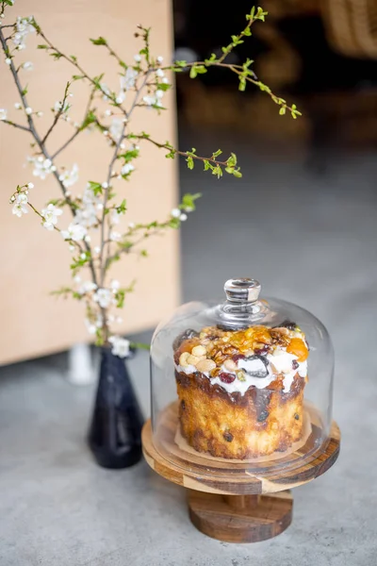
The black ceramic vase is roughly 0.2 ft across.
The actual length of the black ceramic vase is close to 0.6 ft.
The actual length of the white icing on cake is close to 0.5 ft.
To fit around the golden brown cake crust located at (x=234, y=407), the fingers should spread 0.6 ft.
The direct distance between the glass cloche dome located at (x=241, y=384) and the parchment paper liner located at (x=251, y=459) works out to 0.3 ft.
